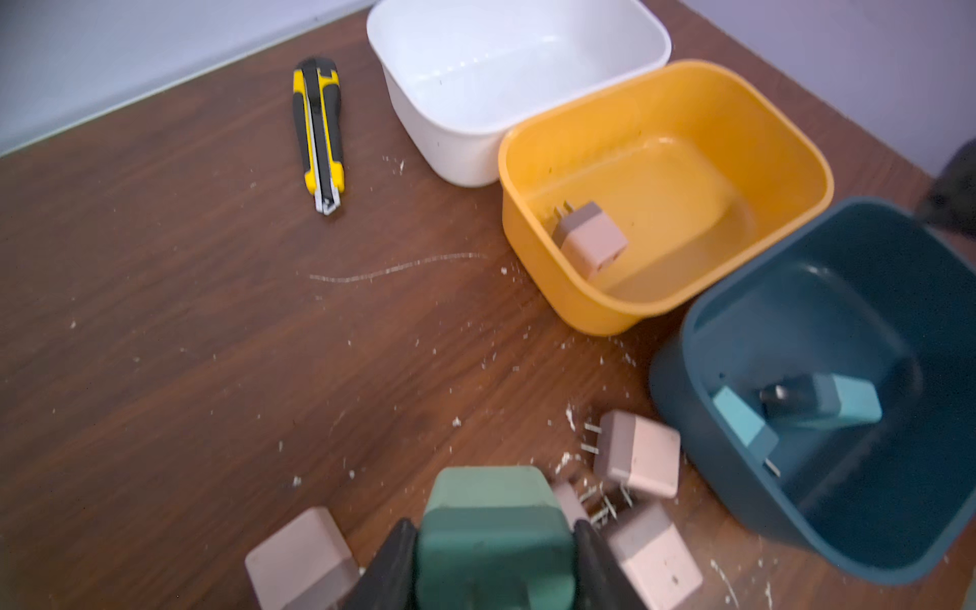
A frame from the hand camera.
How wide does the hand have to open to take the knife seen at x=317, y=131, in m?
0.037 meters
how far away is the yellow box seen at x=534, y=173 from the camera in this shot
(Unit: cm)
29.1 centimeters
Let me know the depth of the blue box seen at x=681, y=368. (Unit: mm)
201 millimeters
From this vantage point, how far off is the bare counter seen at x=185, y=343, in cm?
23.5 centimeters
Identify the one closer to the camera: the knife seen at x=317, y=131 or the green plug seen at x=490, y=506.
the green plug
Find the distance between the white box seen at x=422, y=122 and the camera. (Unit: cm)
26.6 centimeters
